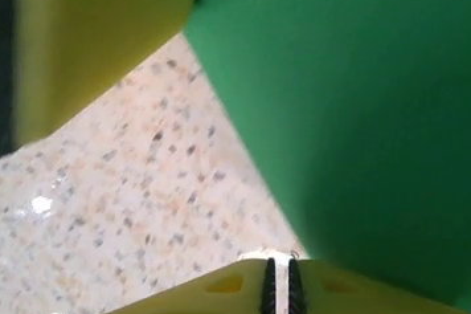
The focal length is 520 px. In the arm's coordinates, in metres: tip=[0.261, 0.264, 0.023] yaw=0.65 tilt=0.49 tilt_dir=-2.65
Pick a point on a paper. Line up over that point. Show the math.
Paper: pixel (405, 101)
Spot straight below the gripper: (313, 241)
Error right in the picture ≈ 0.016 m
Error up in the picture ≈ 0.034 m
Picture right, in the arm's axes = (cos(yaw), sin(yaw)) = (cos(0.65), sin(0.65)) = (0.796, 0.605)
Picture up, in the arm's axes = (-sin(yaw), cos(yaw)) = (-0.605, 0.796)
Move = error right × picture right + error up × picture up = 0.016 × (0.796, 0.605) + 0.034 × (-0.605, 0.796) = (-0.008, 0.037) m
Goal = tip + move = (0.261, 0.264) + (-0.008, 0.037) = (0.253, 0.301) m
Distance to move = √((-0.008)² + 0.037²) = 0.038 m
Already lined up (within 0.02 m)? 0.038 ≥ 0.02, so no
